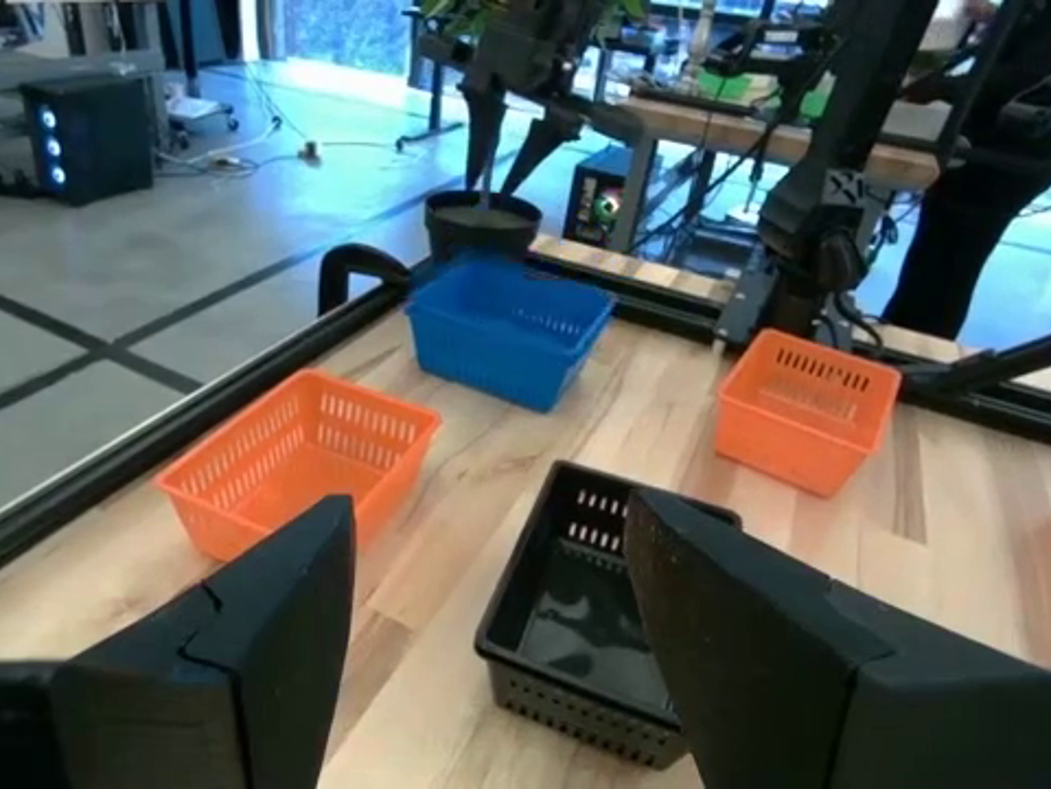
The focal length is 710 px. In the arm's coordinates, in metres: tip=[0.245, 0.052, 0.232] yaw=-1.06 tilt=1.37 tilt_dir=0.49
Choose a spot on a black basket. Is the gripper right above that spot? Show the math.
Black basket: pixel (561, 643)
Where the gripper would land: below the image
Gap right in the image ≈ 0.090 m
Gap up in the image ≈ 0.180 m
Image right, in the arm's axes = (cos(yaw), sin(yaw)) = (cos(-1.06), sin(-1.06)) = (0.489, -0.872)
Image up, in the arm's axes = (-sin(yaw), cos(yaw)) = (0.872, 0.489)
Move = gap right · image right + gap up · image up = 0.090 · (0.489, -0.872) + 0.180 · (0.872, 0.489) = (0.201, 0.010) m
Goal = tip + move = (0.245, 0.052) + (0.201, 0.010) = (0.446, 0.062) m
Length of the move = √(0.201² + 0.010²) = 0.201 m
Lined up (within 0.02 m)? 0.201 ≥ 0.02, so no
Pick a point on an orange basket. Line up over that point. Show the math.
Orange basket: pixel (327, 439)
Where the gripper would land: below the image
Gap right in the image ≈ -0.059 m
Gap up in the image ≈ 0.345 m
Image right, in the arm's axes = (cos(yaw), sin(yaw)) = (cos(-1.06), sin(-1.06)) = (0.489, -0.872)
Image up, in the arm's axes = (-sin(yaw), cos(yaw)) = (0.872, 0.489)
Move = gap right · image right + gap up · image up = -0.059 · (0.489, -0.872) + 0.345 · (0.872, 0.489) = (0.272, 0.220) m
Goal = tip + move = (0.245, 0.052) + (0.272, 0.220) = (0.517, 0.272) m
Length of the move = √(0.272² + 0.220²) = 0.350 m
Already lined up (within 0.02 m)? 0.350 ≥ 0.02, so no
